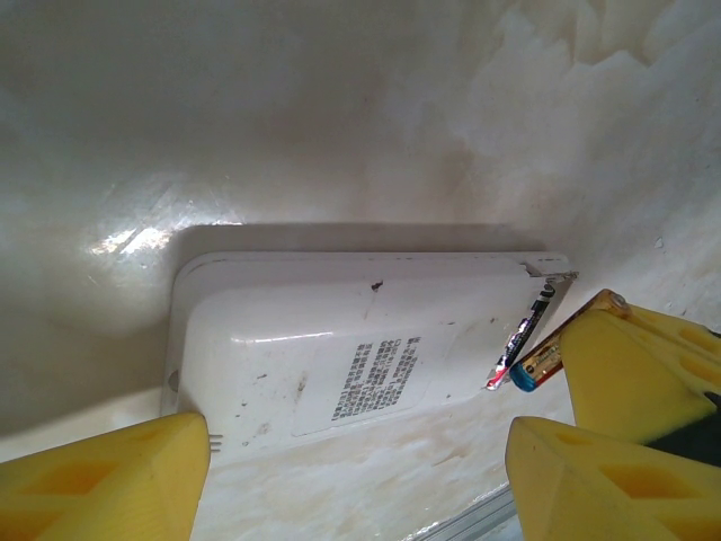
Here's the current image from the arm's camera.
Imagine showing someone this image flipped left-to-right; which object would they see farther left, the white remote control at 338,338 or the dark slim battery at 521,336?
the dark slim battery

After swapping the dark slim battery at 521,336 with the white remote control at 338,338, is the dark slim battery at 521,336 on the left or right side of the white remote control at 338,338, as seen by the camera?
left

